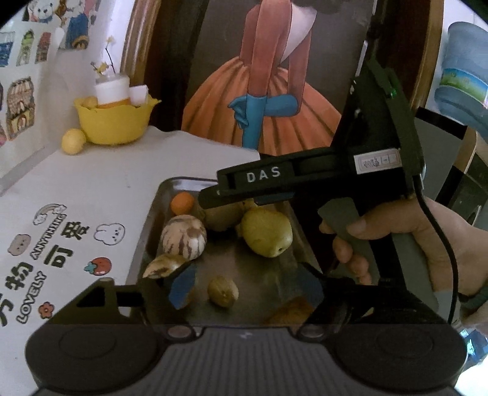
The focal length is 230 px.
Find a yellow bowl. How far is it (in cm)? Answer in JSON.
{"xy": [122, 124], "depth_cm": 39.8}
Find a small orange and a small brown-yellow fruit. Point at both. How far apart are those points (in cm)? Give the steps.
Small orange: pixel (182, 204), depth ≈ 28.8 cm
Small brown-yellow fruit: pixel (73, 140), depth ≈ 34.8 cm
Offset in the image plane ≈ 30.1 cm
Depth offset = 34.8 - 28.8 = 6.0 cm
Total distance = sqrt(offset in the image plane^2 + depth offset^2) = sqrt(30.1^2 + 6.0^2) = 30.7 cm
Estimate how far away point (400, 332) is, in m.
0.049
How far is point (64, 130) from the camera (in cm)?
37.2
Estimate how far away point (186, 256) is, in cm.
22.2
